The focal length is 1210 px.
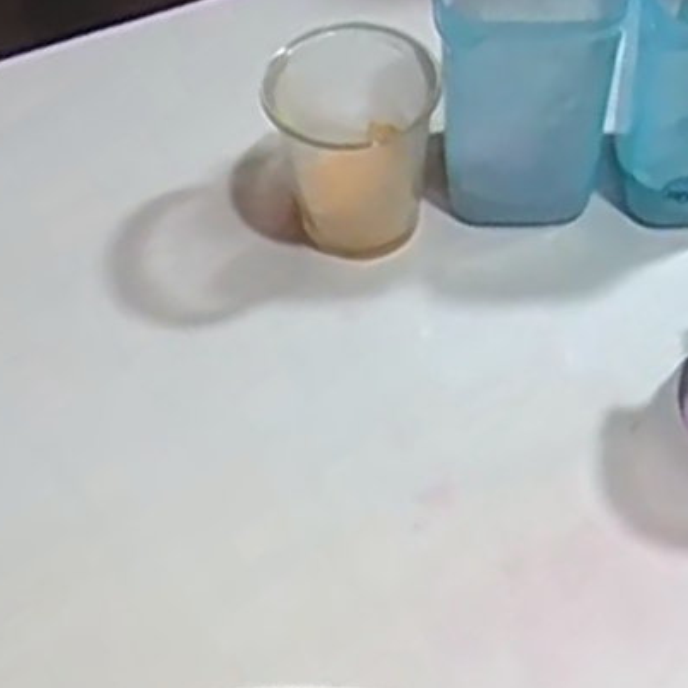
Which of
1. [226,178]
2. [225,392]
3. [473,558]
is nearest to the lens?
[473,558]

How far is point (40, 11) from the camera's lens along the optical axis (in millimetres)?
2233

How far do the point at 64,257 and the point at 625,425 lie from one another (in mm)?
317

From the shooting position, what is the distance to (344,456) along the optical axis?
23.46 inches

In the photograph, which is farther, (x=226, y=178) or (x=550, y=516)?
(x=226, y=178)

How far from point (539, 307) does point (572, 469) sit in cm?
10.6

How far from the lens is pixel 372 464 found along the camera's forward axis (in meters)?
0.591

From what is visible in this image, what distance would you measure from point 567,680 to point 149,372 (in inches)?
10.25

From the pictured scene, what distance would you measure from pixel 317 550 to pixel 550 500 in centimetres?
11.3

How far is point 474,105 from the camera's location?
60.0cm

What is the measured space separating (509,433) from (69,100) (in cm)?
34.4

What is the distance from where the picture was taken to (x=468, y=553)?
56.3cm

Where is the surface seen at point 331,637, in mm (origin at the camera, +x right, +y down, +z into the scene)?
(-6, 135, 561)

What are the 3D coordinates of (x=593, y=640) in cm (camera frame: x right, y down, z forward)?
(11.3, 13.4, 54.2)

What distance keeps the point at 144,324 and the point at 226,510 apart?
11.4 centimetres

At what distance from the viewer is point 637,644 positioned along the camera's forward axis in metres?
0.537

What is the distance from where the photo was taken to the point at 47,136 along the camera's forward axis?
0.727m

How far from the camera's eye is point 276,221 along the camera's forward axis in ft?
2.217

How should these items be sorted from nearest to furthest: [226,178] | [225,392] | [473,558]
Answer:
[473,558]
[225,392]
[226,178]

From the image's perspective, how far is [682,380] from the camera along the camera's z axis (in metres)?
0.592

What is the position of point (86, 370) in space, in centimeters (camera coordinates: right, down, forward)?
(-13.3, 1.4, 64.2)

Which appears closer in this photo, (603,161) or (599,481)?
(599,481)

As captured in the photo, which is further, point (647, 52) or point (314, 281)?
point (314, 281)
